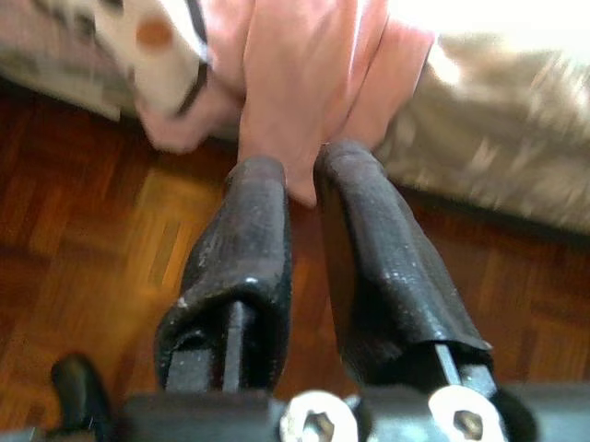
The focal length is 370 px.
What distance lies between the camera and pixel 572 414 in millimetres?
51

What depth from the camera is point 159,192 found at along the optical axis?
715mm

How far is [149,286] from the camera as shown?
0.692 metres

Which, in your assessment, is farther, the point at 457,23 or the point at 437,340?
the point at 457,23

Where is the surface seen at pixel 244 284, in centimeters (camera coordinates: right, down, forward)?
(-0.9, 1.3, 6.8)

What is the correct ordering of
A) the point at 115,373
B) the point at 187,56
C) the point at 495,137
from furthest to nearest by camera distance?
the point at 115,373 > the point at 495,137 > the point at 187,56

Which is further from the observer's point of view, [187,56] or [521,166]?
[521,166]

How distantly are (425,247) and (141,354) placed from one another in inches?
28.43

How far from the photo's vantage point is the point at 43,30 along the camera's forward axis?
33.1cm

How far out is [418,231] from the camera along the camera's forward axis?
6.7 cm

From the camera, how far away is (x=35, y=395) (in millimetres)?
660

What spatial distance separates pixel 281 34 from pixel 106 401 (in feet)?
2.191

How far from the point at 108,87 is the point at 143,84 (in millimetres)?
139

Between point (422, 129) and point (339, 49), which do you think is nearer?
point (339, 49)

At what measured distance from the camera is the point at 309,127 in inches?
15.45

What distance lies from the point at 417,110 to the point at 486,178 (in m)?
0.157

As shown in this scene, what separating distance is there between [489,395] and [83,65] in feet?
1.513

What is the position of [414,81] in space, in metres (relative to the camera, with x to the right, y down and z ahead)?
(0.115, -0.127, 0.342)

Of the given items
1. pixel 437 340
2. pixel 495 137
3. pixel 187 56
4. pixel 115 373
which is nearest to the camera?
pixel 437 340

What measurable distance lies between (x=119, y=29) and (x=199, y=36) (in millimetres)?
68

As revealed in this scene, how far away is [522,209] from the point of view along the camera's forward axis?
1.703ft

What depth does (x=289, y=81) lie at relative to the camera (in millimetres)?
356

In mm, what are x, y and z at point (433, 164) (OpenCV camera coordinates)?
(175, -65, 453)
